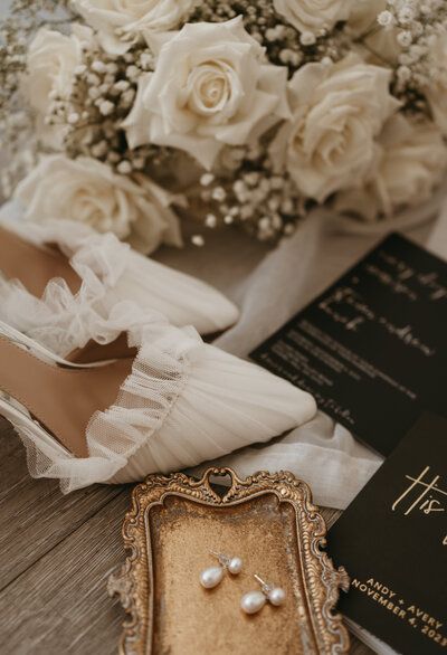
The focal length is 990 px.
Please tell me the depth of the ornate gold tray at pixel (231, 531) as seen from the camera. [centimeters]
49.1 centimeters

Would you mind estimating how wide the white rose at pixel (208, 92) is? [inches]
3.6 inches

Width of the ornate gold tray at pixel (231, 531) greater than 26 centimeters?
no

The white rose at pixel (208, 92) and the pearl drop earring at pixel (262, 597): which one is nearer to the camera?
the pearl drop earring

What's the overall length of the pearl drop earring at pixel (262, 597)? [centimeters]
2.1 centimeters

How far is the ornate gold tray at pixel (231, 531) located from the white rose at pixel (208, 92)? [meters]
0.232 meters

